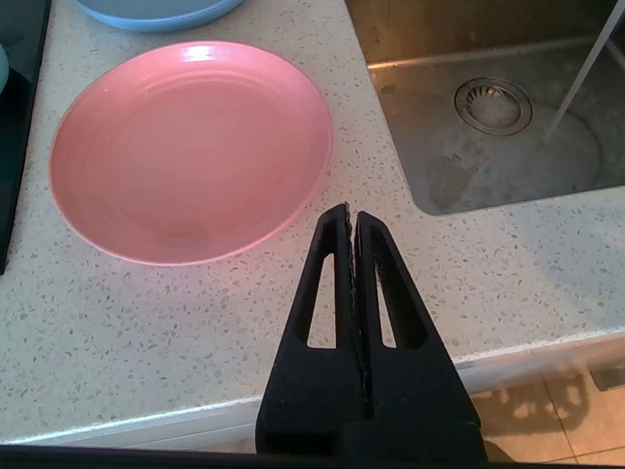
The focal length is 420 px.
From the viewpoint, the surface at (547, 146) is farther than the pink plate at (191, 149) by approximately 246 millimeters.
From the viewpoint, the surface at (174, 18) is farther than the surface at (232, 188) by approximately 56 millimeters.
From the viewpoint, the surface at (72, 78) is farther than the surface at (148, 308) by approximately 92 millimeters.
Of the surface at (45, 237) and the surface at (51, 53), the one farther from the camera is the surface at (51, 53).
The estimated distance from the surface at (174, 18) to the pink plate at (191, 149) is 133 millimeters.
